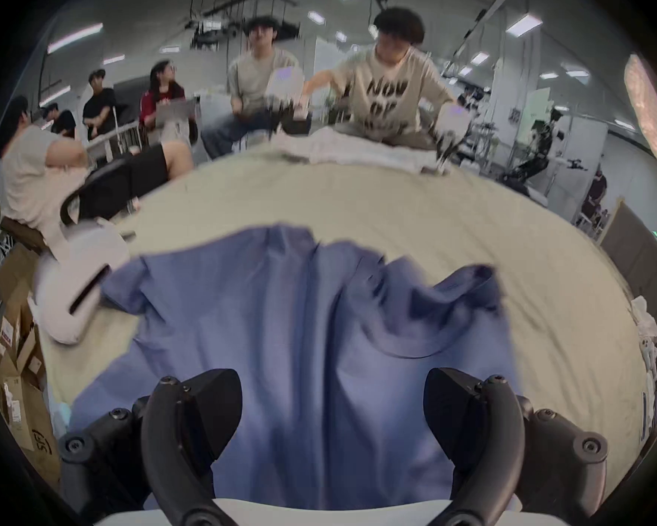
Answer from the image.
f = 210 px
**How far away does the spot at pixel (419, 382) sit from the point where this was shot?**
I'd estimate 14.1 cm.

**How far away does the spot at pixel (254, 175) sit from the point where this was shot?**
I'd estimate 47.0 cm.

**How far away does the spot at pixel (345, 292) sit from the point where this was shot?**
I'd estimate 17.6 cm.

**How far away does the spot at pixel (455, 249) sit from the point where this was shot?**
I'd estimate 28.7 cm.

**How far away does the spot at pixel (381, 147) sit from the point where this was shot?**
I'd estimate 70.5 cm.

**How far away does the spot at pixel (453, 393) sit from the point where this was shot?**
I'd estimate 6.6 cm.

